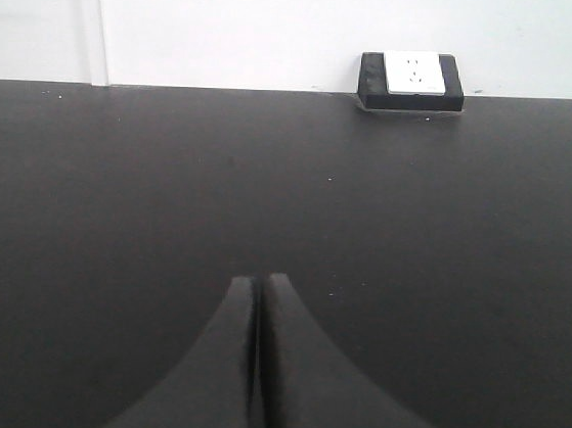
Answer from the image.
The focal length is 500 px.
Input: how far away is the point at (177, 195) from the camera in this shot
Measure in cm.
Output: 49.5 centimetres.
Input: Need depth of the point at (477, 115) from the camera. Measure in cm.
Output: 76.8 centimetres.
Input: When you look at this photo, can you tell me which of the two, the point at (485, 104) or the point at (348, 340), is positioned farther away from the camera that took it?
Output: The point at (485, 104).
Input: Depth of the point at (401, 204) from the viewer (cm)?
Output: 50.7 centimetres.
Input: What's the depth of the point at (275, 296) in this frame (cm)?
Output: 10.8 centimetres.
